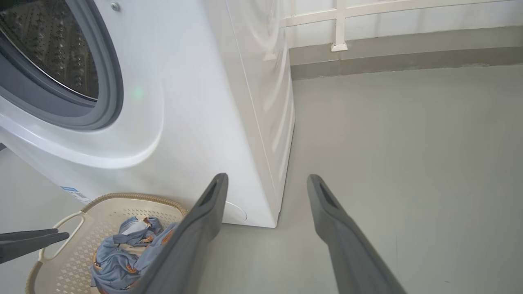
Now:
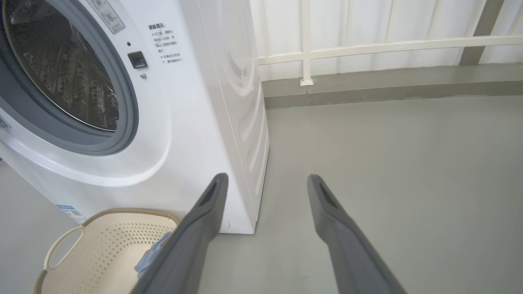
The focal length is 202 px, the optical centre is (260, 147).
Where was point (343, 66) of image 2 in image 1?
[383, 27]
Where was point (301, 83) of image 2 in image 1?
[333, 48]
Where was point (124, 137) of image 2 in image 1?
[109, 108]
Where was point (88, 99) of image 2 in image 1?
[79, 64]
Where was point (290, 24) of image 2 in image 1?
out of view
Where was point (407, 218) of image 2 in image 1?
[476, 217]
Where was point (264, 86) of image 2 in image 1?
[289, 53]
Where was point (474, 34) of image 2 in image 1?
out of view
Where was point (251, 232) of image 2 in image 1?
[273, 225]
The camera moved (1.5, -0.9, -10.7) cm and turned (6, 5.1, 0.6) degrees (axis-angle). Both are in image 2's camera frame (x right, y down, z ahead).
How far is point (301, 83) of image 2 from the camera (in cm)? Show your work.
Same point in image 1: (333, 48)
Lens distortion: small
Without the rotation = (333, 48) rotated by (-6, -5.1, -0.6) degrees = (310, 75)
Shift in x = 310 - 301 = 9 px, too small to triangulate
Depth by eye ~ 106.2 cm
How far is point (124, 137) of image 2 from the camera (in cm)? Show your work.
Same point in image 1: (109, 108)
Lens distortion: small
Without the rotation = (109, 108) rotated by (-6, -5.1, -0.6) degrees = (81, 129)
Shift in x = 81 - 124 = -43 px
Pixels from centre = 81 - 260 = -179 px
Depth = (focal length * move right - pixels from centre * move ahead) / shift = (202 * 1.5 - (-179) * (-10.7)) / (-43) = (303 - 1915.3) / (-43) = -1612.3 / (-43) = 37.5 cm
